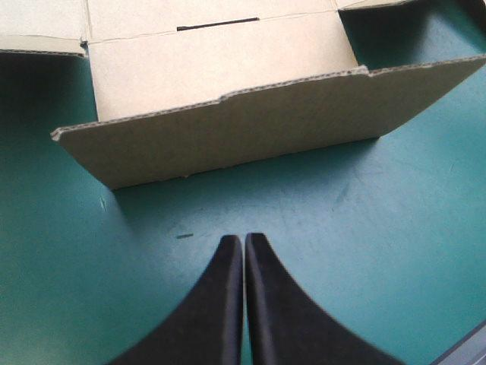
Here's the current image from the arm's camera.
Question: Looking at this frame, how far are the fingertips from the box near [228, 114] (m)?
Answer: 0.065 m.

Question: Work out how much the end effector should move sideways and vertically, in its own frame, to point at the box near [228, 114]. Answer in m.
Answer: 0.006 m left / 0.035 m up.

